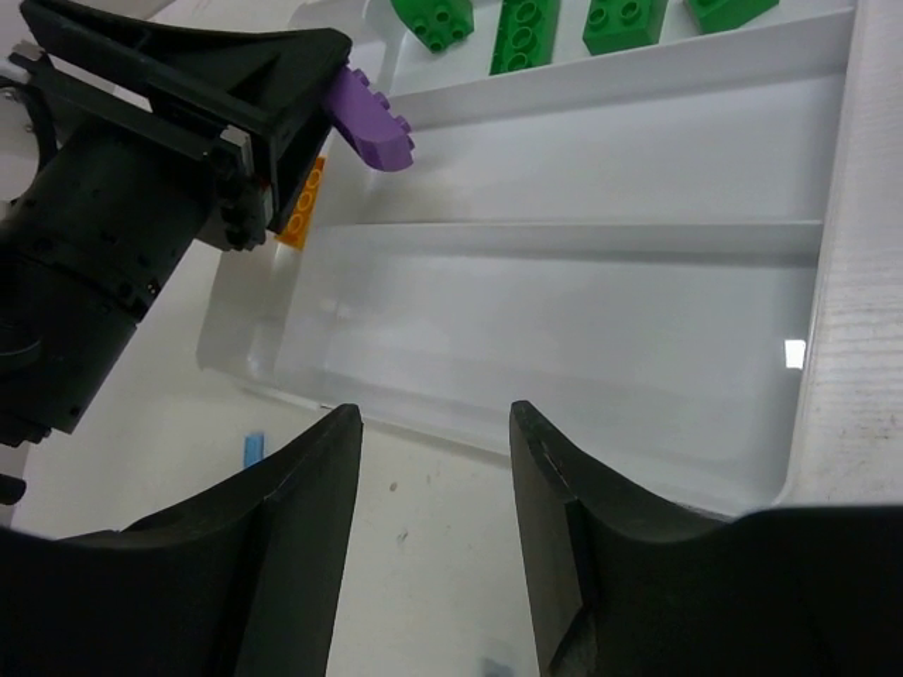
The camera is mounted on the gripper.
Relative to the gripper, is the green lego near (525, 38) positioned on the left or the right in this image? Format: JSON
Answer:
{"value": "right"}
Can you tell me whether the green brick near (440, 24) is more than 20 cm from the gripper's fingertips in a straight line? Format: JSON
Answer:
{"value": true}
